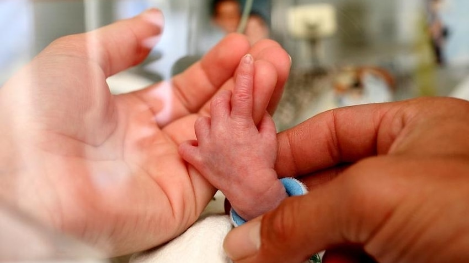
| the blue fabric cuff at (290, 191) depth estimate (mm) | 276 |
